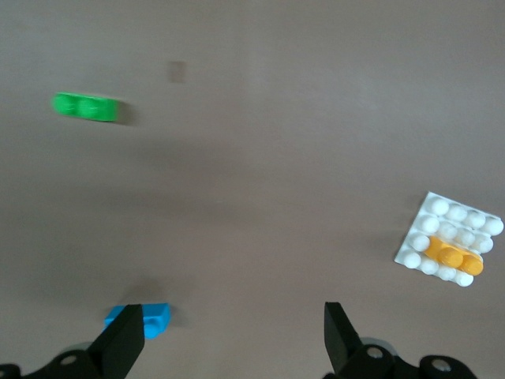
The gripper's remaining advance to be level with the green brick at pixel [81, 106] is 0.253 m.
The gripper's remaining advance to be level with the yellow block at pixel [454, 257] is 0.284 m.
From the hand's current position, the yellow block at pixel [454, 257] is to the right.
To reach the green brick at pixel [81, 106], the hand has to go left.
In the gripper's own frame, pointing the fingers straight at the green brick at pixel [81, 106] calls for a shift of 0.220 m left and 0.156 m up.
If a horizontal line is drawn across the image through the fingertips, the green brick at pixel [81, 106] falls above it.
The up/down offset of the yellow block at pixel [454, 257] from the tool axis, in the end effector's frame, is 0.058 m down.
